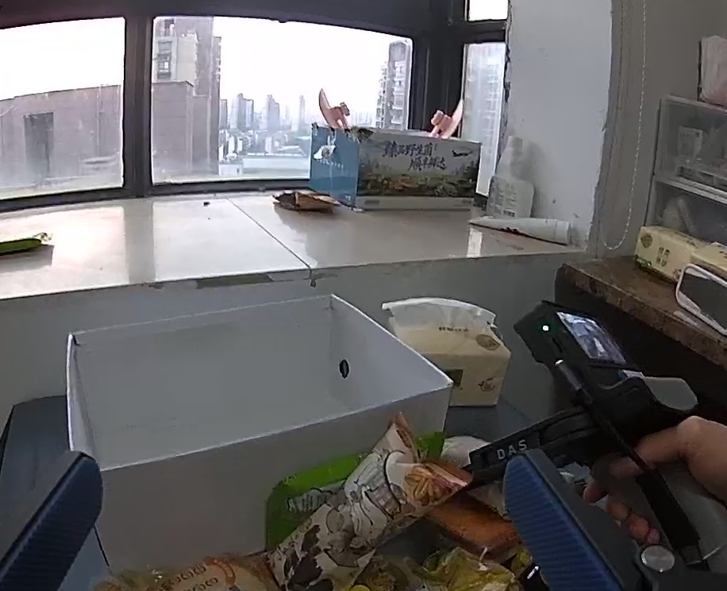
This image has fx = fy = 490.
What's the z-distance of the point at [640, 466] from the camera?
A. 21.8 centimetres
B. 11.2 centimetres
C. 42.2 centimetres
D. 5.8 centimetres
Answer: A.
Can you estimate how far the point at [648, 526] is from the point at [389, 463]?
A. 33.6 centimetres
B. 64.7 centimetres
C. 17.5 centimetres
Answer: C.
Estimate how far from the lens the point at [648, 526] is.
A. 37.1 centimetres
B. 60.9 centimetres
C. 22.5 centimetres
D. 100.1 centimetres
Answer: C.
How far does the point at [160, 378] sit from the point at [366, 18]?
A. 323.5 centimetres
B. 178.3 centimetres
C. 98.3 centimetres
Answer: C.
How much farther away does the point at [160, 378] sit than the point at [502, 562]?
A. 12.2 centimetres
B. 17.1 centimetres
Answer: B.
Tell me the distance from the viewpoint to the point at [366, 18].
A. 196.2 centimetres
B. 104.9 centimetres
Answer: B.
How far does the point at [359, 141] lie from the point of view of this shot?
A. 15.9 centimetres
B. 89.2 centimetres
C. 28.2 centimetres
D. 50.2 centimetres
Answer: B.
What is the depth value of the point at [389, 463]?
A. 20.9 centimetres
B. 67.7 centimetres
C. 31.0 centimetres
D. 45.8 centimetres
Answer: C.
